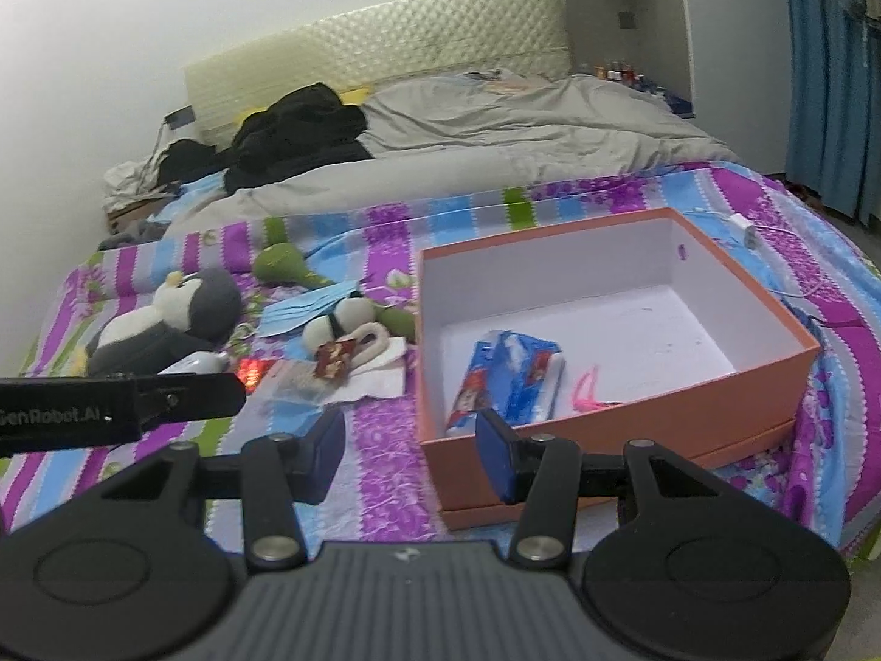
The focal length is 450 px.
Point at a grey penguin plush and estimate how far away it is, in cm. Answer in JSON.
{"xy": [183, 312], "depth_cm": 65.2}
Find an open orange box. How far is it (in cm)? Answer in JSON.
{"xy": [767, 324], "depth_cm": 33.2}
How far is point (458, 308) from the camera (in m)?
0.60
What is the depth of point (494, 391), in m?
0.44
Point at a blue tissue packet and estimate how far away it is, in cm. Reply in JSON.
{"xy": [509, 379], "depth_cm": 44.1}
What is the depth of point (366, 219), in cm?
86.9
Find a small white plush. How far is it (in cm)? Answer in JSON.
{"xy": [342, 321], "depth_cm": 59.9}
